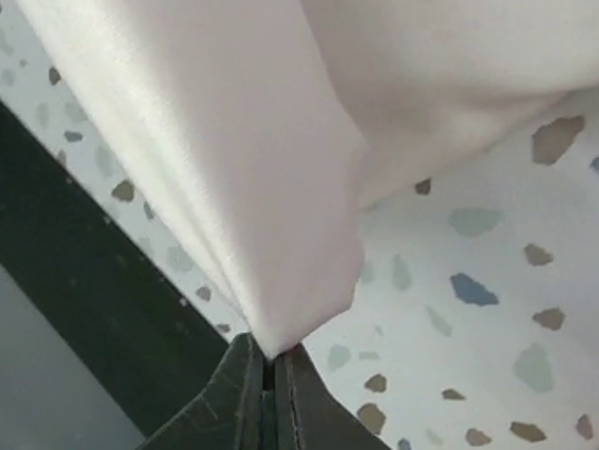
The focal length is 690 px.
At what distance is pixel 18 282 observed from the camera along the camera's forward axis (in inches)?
18.13

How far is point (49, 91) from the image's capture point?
1.265 feet

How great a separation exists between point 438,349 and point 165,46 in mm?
199

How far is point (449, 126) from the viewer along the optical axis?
238 millimetres

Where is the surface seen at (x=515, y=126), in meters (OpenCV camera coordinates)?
(0.072, -0.033, 0.236)

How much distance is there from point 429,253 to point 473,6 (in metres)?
0.10

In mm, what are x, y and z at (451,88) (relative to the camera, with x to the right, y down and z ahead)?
(48, -43, 225)

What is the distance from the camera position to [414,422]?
0.30 m

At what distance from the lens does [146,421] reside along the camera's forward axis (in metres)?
0.42

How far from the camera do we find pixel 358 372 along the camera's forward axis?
1.027ft

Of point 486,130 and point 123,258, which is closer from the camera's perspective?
point 486,130

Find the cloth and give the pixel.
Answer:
[282,62]

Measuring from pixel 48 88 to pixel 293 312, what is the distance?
310 mm

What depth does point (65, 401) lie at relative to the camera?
47.6 cm

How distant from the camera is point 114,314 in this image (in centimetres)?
40.6

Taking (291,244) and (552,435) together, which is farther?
(552,435)

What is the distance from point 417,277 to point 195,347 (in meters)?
0.15
